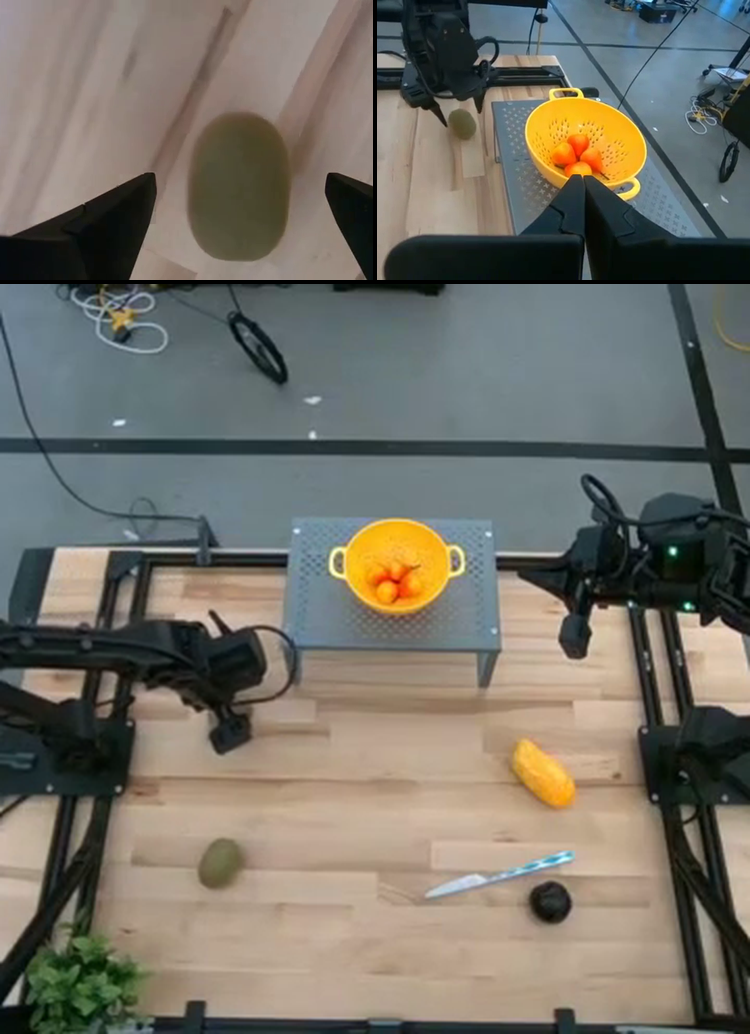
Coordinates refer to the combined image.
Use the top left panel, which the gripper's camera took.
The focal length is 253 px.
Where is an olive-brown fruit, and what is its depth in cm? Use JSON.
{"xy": [239, 187], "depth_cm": 11.3}
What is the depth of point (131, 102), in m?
0.143
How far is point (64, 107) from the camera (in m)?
0.145
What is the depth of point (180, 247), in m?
0.157
